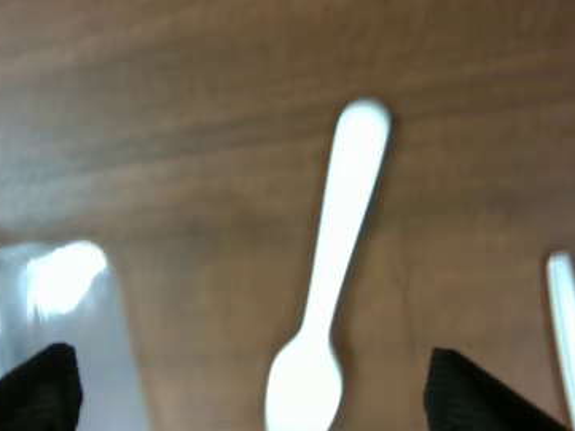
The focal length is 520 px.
[request] Need the left-right offset of the narrow handle at pixel (x=363, y=121) wrt the fingertips. A rough figure will do.
[reply] 5 centimetres to the right.
[request] Would you say the spoon at pixel (x=305, y=380) is left or right of the gripper?
[reply] Right.
[request] Report the distance the narrow handle at pixel (x=363, y=121) lies ahead of the fingertips along the gripper's heading. A rough figure will do.
[reply] Approximately 15 centimetres.
[request] What forward advance puts the fingertips level with the spoon at pixel (x=305, y=380)? A rough figure will do.
[reply] Approximately 11 centimetres.
